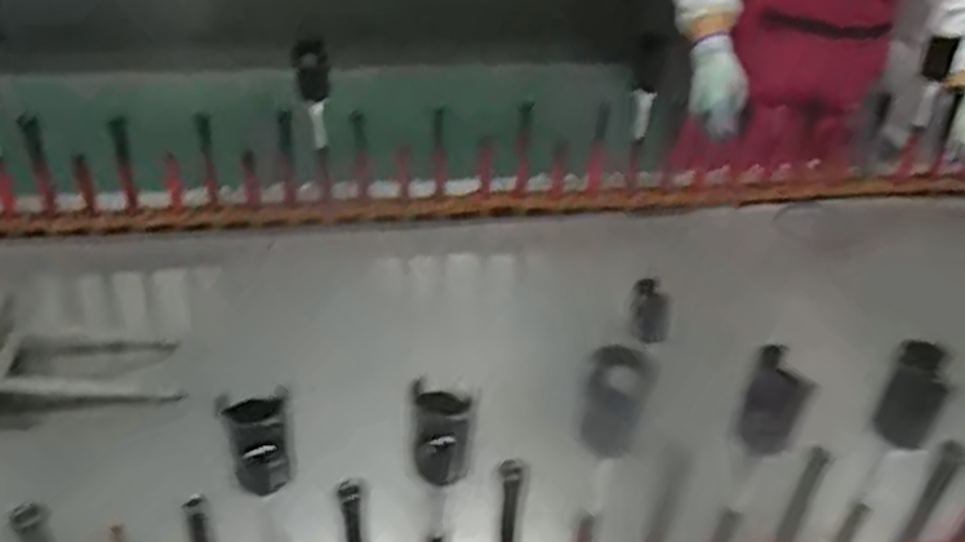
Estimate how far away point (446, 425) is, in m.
0.559
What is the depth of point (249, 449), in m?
0.555
